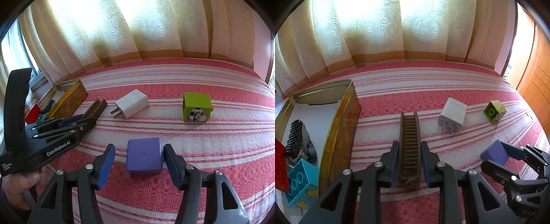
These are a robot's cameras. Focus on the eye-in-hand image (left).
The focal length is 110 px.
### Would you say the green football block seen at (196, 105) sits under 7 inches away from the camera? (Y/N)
Y

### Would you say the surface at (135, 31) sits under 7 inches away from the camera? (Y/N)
N

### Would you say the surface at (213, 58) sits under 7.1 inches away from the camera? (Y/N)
N

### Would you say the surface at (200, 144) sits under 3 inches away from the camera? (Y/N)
N

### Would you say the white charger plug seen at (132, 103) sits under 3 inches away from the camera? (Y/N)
N

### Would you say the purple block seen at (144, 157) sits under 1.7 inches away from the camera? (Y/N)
N

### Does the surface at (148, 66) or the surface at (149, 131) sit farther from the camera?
the surface at (148, 66)

